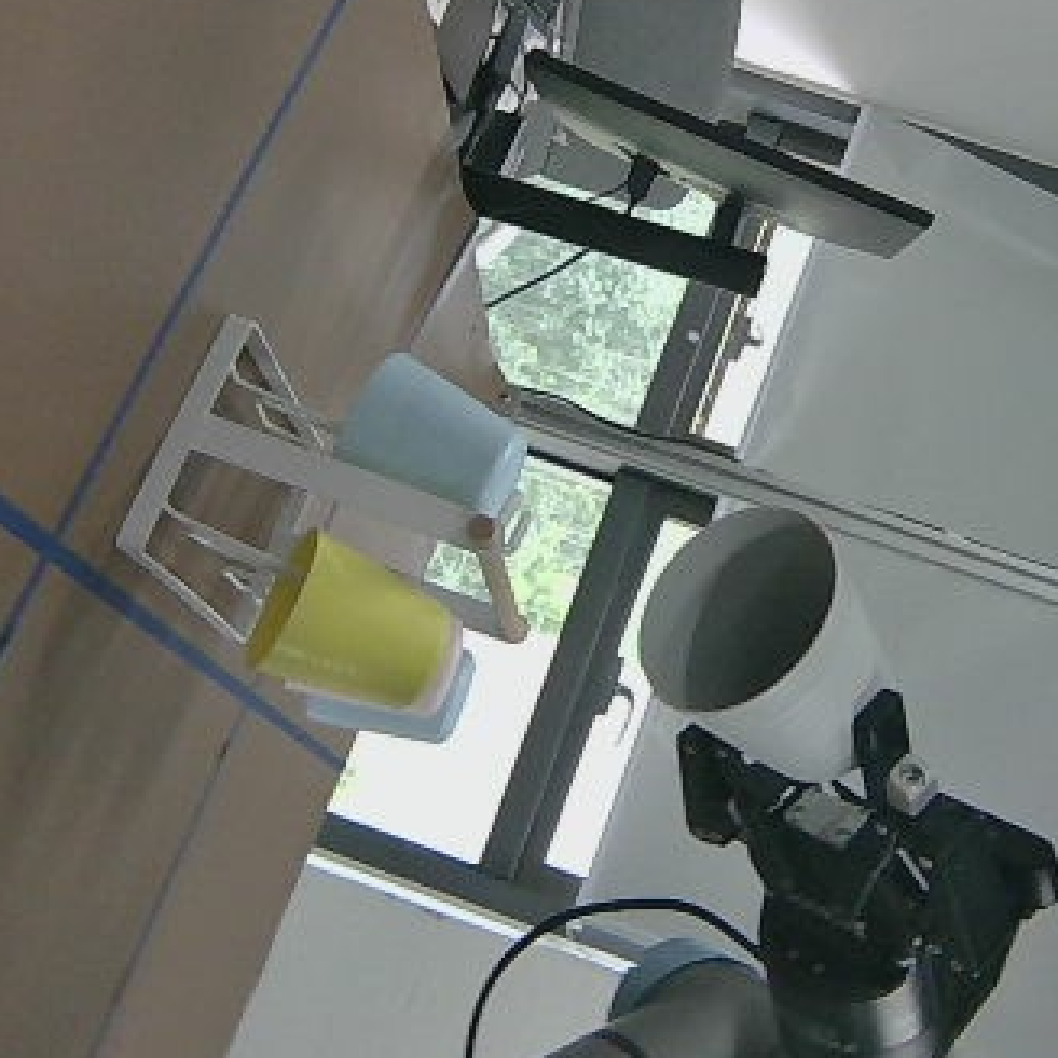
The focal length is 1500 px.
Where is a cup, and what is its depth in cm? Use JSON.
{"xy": [347, 629], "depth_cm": 73.9}
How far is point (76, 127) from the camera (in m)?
0.577
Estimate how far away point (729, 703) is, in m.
0.619
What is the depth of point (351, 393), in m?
1.043
